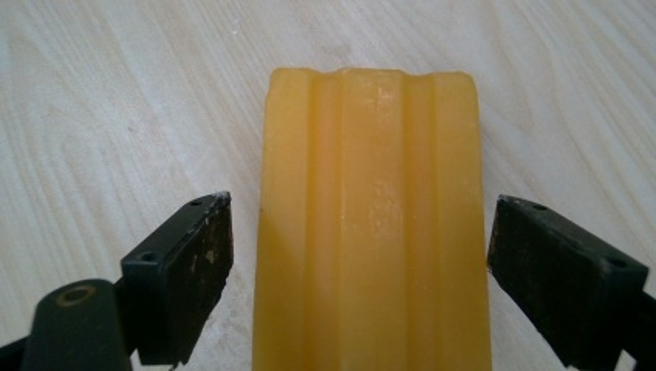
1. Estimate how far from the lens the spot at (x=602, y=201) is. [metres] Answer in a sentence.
The z-distance from the camera to the spot at (x=602, y=201) is 0.141 m.
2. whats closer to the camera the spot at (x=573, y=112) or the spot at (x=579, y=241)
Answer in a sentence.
Of the two, the spot at (x=573, y=112) and the spot at (x=579, y=241), the one nearest the camera is the spot at (x=579, y=241).
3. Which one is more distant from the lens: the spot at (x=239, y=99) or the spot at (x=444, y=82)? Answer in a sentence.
Of the pair the spot at (x=239, y=99) and the spot at (x=444, y=82), the one farther out is the spot at (x=239, y=99).
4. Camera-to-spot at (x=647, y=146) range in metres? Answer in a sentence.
The camera is separated from the spot at (x=647, y=146) by 0.144 m.
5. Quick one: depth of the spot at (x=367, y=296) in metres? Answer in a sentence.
Relative to the camera, the spot at (x=367, y=296) sits at a depth of 0.106 m.
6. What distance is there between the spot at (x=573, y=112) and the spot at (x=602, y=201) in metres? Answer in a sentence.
The estimated distance from the spot at (x=602, y=201) to the spot at (x=573, y=112) is 0.040 m.
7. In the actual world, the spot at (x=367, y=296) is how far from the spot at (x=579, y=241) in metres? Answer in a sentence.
The vector from the spot at (x=367, y=296) to the spot at (x=579, y=241) has a length of 0.059 m.
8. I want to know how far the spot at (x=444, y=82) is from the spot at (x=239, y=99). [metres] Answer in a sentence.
Between the spot at (x=444, y=82) and the spot at (x=239, y=99), the distance is 0.083 m.
